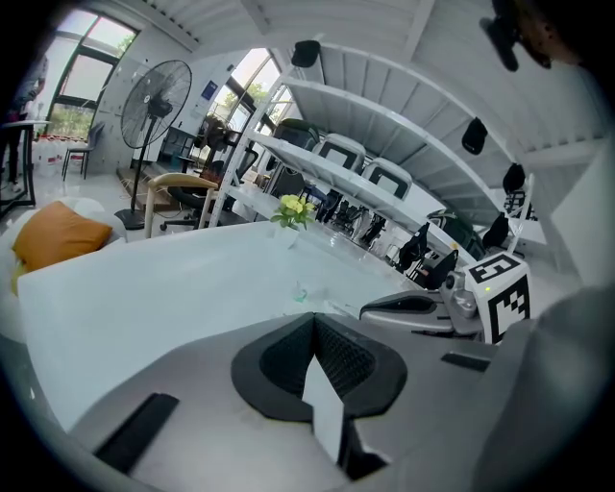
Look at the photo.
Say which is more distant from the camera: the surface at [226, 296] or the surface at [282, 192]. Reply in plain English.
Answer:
I'd go with the surface at [282, 192].
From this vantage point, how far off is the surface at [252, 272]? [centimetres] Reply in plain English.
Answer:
It's roughly 26 centimeters from the lens.
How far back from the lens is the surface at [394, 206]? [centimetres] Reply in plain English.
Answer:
Estimated at 64 centimeters.
